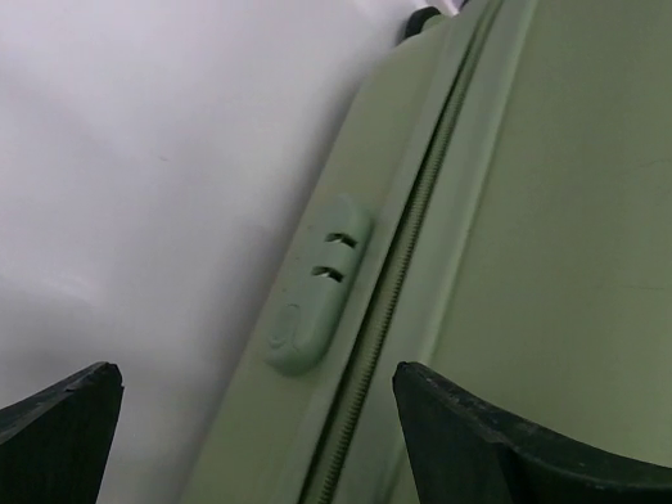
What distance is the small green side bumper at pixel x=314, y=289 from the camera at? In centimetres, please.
Around 19 centimetres.

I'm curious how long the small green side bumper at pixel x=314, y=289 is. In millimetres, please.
Around 73 millimetres.

